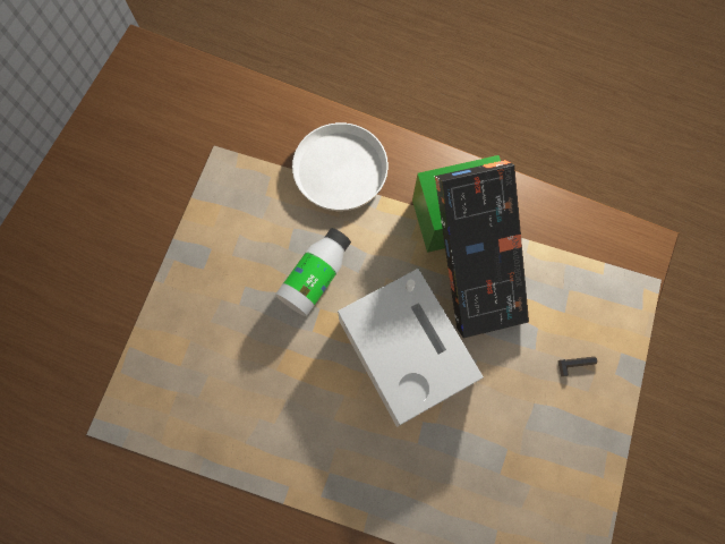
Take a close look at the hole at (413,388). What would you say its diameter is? About 33 millimeters.
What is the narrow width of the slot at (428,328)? About 11 millimeters.
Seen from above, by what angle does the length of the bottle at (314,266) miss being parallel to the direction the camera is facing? About 33 degrees.
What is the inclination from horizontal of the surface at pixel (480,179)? About 37 degrees.
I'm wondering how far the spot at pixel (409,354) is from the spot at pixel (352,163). About 264 millimeters.
